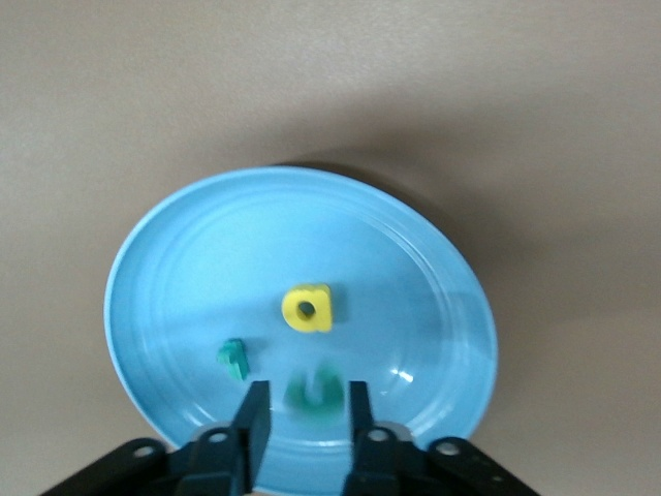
Q1. Which lies at a shorter distance from the camera: the surface at (584, 65) or the surface at (362, 307)?
A1. The surface at (584, 65)

Q2. Depth to the blue plate seen at (244, 279), please.
A2. 8.3 inches

Q3. which is nearer, the surface at (115, 87) or the surface at (619, 29)
A3. The surface at (619, 29)

Q4. Please give distance of the surface at (619, 29) from the blue plate seen at (244, 279).
A4. 7.7 inches

Q5. Length of the straight line joining the surface at (293, 218) and the surface at (100, 62)?
A5. 4.5 inches

Q6. Depth estimate for the surface at (100, 62), please.
A6. 7.2 inches

Q7. what depth is the surface at (462, 174) at
A7. 7.2 inches

